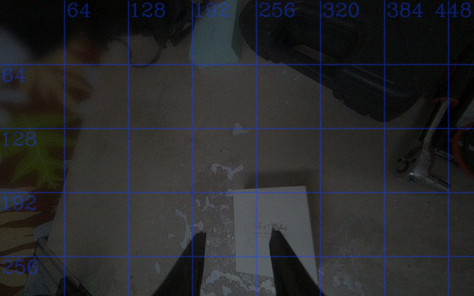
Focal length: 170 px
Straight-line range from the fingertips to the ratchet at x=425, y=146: 200 millimetres.
